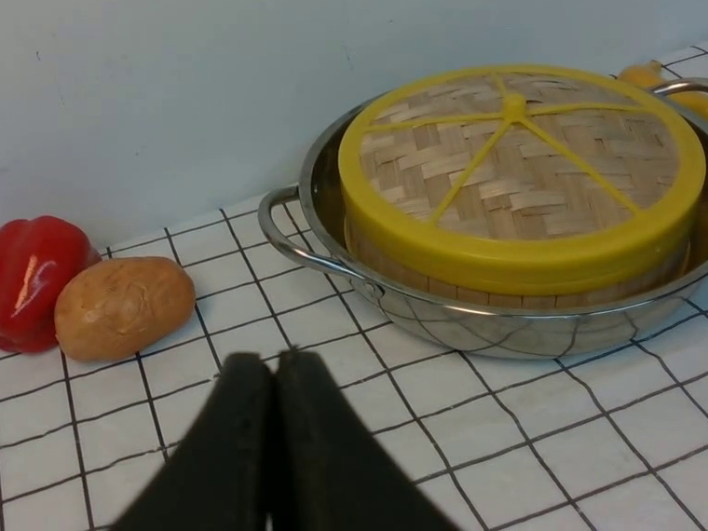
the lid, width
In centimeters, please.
20.5 cm

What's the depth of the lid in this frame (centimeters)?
49.0 cm

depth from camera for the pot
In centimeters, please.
45.8 cm

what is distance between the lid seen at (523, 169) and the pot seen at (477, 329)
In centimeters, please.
10.0 cm

